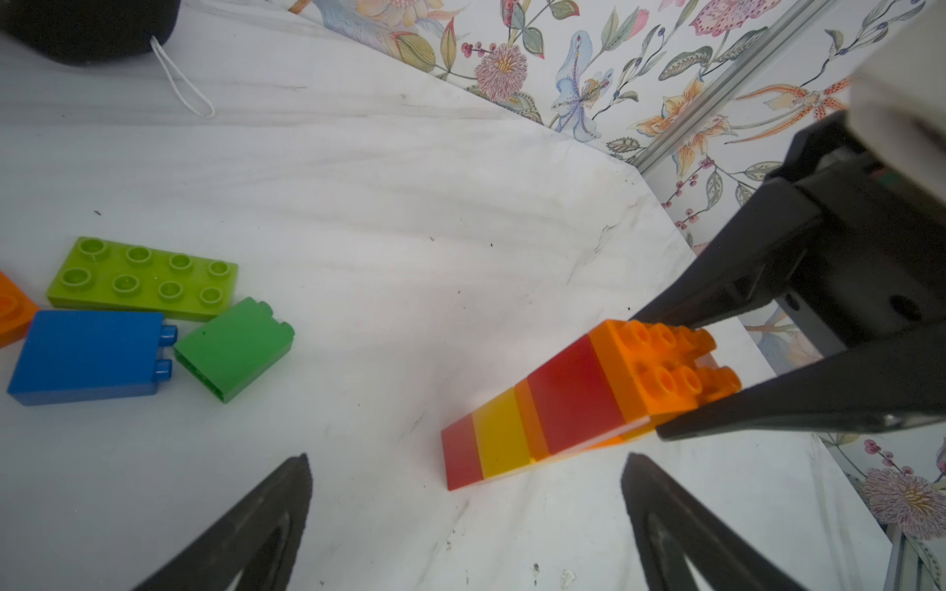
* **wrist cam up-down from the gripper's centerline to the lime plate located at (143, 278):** 0.8 inches up
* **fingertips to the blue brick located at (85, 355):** 6.2 inches
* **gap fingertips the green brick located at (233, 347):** 5.2 inches
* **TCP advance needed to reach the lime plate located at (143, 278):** 3.2 inches
